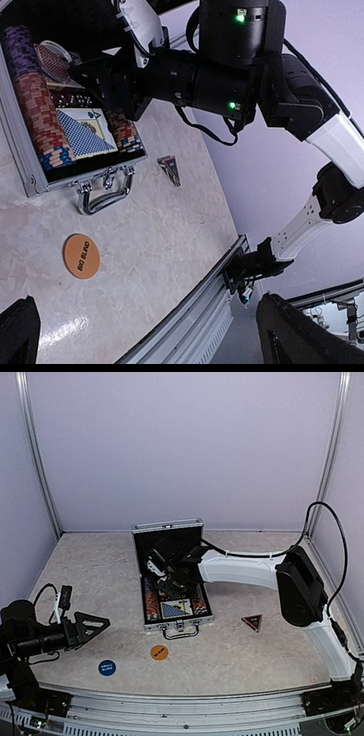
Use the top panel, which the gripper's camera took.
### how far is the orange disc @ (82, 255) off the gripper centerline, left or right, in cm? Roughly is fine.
I'd say 7 centimeters to the left.

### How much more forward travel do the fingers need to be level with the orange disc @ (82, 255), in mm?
It's 149 millimeters.

